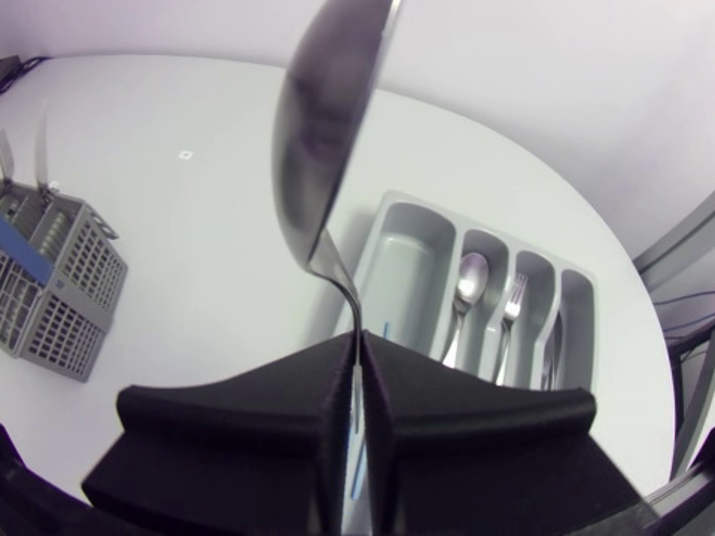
**Question:** How much more distant from the viewpoint is the spot at column 539, row 64 than the spot at column 438, row 371 in meters?
**Answer:** 0.369

**Question:** Range to the fork at column 511, row 305 in meters?
**Answer:** 0.356

**Question:** how far away is the spot at column 586, row 274 from the camera in this shot
Answer in meters.
**Answer:** 0.346

**Question:** I'd like the distance from the camera to the spot at column 88, row 186. Answer in meters.
**Answer:** 0.356

